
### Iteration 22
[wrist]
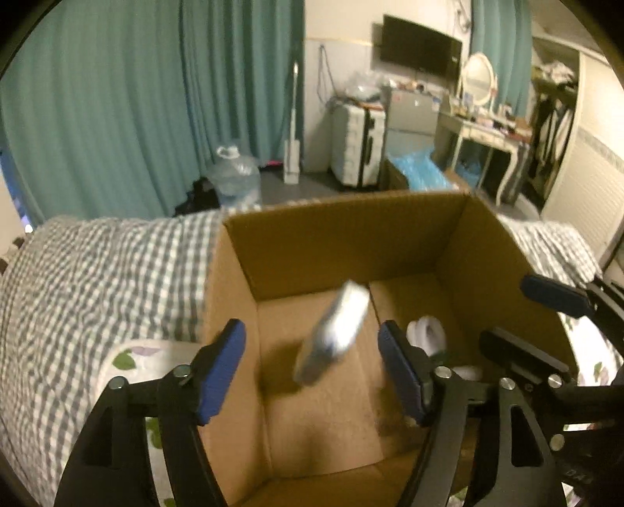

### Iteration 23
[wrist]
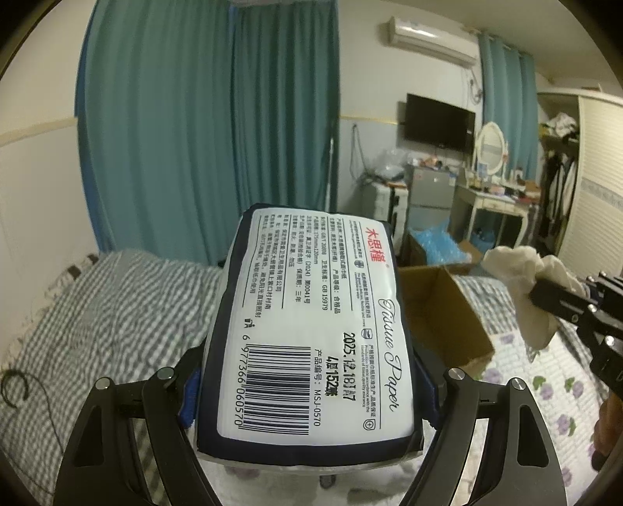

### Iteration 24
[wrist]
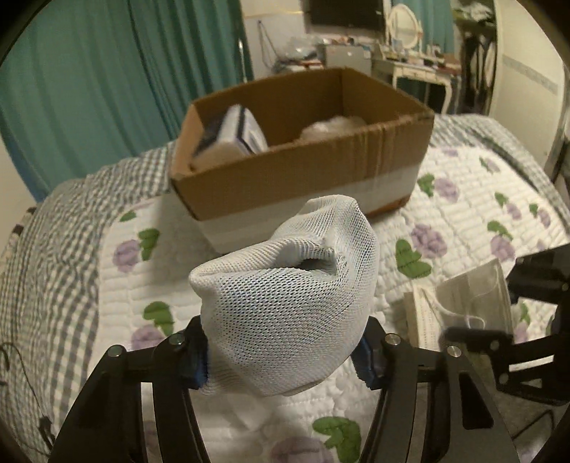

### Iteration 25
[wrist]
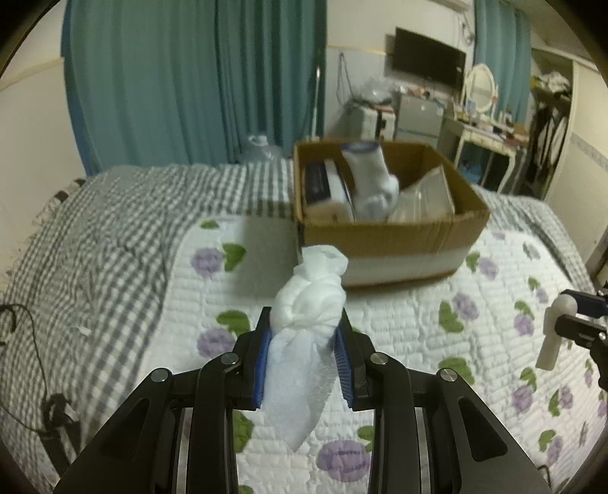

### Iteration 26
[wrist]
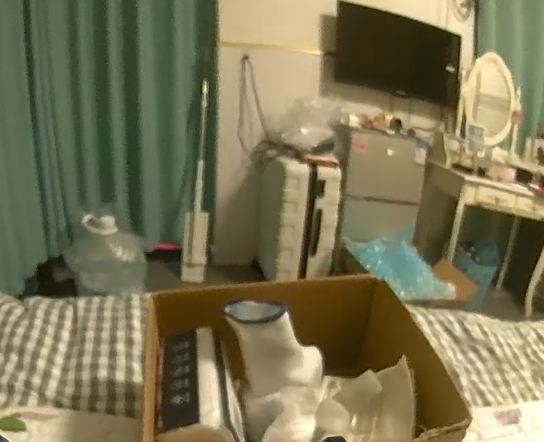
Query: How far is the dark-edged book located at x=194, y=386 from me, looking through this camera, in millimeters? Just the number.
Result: 270
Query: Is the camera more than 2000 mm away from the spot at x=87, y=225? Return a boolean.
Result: False
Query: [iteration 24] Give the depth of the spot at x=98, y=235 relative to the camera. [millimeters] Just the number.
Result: 246
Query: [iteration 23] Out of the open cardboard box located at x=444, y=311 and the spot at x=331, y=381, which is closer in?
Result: spot at x=331, y=381
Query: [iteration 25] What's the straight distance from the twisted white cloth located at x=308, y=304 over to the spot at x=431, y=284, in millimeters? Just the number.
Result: 238
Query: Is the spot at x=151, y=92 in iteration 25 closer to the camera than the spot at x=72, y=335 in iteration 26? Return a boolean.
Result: False
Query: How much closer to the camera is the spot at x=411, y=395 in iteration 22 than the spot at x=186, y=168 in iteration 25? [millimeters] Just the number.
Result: 420
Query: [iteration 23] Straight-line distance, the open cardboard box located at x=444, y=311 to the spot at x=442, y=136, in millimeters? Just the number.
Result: 2003
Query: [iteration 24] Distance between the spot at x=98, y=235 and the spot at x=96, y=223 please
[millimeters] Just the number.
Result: 43
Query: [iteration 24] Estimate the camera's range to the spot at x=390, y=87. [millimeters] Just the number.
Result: 181
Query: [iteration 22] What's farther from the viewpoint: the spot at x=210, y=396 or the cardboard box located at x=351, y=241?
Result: cardboard box located at x=351, y=241
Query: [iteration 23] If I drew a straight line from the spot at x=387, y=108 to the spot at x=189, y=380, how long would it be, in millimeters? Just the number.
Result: 2194
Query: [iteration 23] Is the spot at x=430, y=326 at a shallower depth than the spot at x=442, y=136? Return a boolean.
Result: True
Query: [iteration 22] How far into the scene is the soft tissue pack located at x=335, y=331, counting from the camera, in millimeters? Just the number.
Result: 126
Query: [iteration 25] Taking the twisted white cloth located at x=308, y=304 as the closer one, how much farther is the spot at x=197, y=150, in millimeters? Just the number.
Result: 1322
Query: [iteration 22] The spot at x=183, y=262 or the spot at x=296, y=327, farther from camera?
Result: spot at x=183, y=262
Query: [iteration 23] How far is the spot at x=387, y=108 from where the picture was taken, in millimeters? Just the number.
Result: 1658
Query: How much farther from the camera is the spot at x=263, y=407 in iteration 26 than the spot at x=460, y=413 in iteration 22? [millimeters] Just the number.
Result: 256
